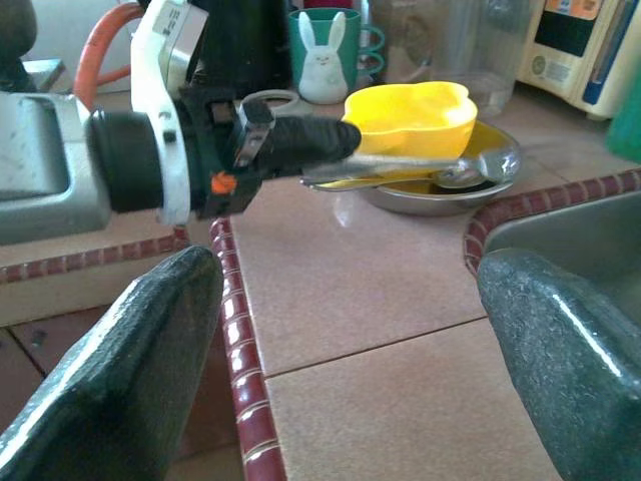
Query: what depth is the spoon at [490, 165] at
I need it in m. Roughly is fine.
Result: 0.32
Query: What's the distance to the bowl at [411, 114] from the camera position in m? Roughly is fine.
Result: 0.36
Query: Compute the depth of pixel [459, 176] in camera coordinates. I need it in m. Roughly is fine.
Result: 0.32
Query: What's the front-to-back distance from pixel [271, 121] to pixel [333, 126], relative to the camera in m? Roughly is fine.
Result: 0.06
